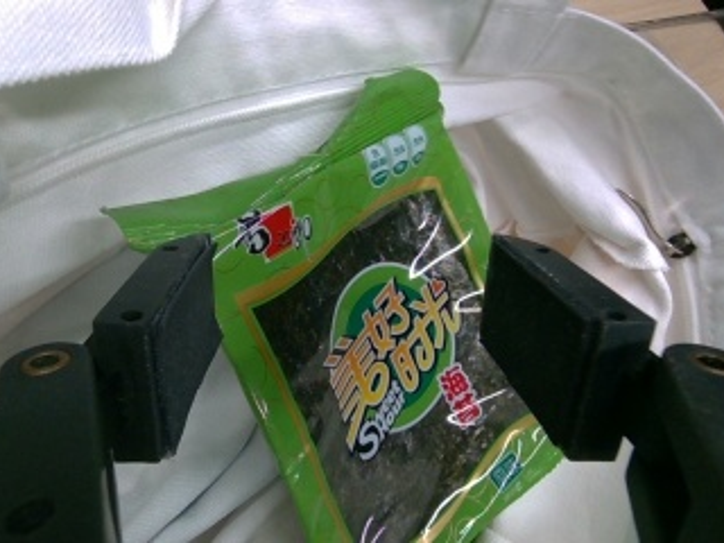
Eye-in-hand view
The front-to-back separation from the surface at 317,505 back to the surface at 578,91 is 0.066 m.
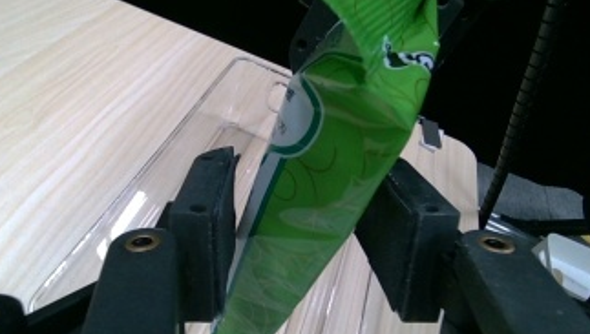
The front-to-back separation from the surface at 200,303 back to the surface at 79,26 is 0.357 m.
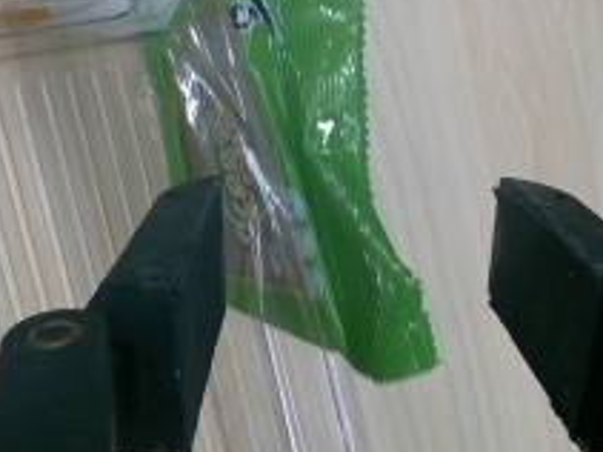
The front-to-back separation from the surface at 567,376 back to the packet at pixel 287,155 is 0.065 m.
